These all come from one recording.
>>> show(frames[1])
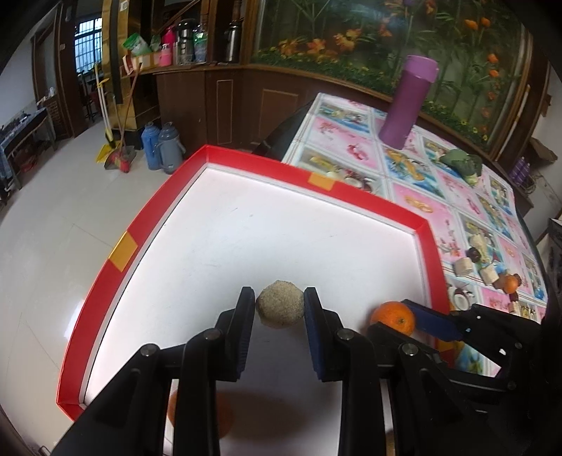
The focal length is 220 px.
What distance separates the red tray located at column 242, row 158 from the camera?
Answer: Somewhere near 20.7cm.
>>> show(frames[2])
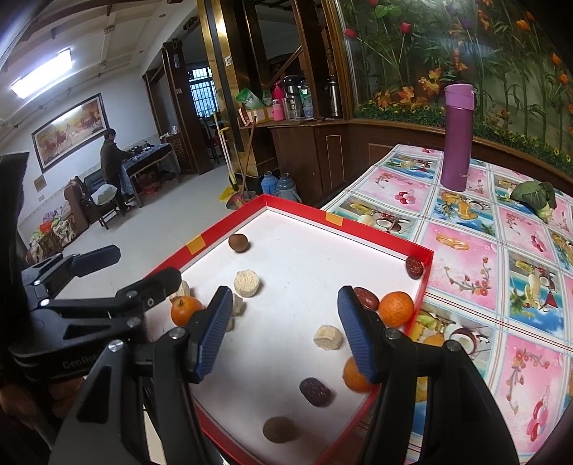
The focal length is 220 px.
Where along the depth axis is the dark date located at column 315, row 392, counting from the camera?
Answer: I'd say 12.9cm.
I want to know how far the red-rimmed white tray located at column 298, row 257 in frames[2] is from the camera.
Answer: It's 26.4cm away.
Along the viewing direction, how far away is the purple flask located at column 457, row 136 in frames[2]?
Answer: Maybe 28.7cm.
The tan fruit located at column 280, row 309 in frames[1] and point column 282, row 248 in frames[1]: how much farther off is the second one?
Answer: It's 6.3cm farther away.
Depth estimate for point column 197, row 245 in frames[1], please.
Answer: It's about 16.2cm away.
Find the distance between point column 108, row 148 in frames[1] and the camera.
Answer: Somewhere near 145.4cm.
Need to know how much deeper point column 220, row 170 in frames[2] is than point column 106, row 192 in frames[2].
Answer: It's 104.7cm farther away.
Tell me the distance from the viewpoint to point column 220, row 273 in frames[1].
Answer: Approximately 15.1cm.
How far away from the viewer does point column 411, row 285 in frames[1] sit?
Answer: 17.7cm or so.
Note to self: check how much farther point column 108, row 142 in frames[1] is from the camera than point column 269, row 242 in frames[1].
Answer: It's 124.6cm farther away.
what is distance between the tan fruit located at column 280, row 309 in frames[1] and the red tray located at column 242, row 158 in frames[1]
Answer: They're about 15.7cm apart.
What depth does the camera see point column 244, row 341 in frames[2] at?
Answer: Around 18.4cm.
